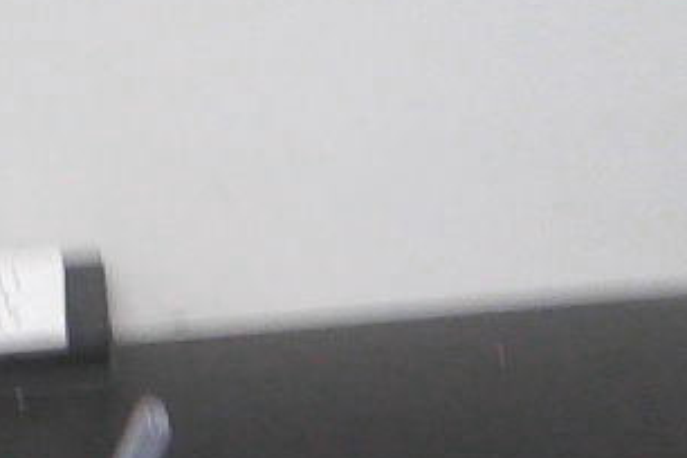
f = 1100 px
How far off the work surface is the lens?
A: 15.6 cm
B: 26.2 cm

B

